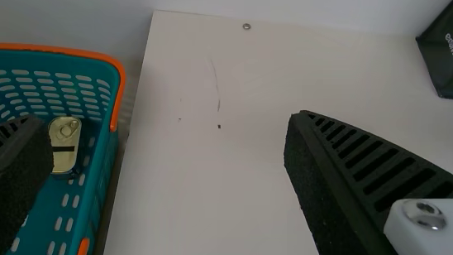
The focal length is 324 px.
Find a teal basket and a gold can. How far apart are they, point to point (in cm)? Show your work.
Teal basket: pixel (104, 140), depth ≈ 37.7 cm
Gold can: pixel (64, 143), depth ≈ 53.8 cm
Offset in the image plane ≈ 11.4 cm
Depth offset = 53.8 − 37.7 = 16.1 cm
Distance = √(offset in the image plane² + depth offset²) = √(11.4² + 16.1²) = 19.7 cm
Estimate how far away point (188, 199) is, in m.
0.414
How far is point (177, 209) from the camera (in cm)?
40.6
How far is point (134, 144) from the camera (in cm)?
45.0
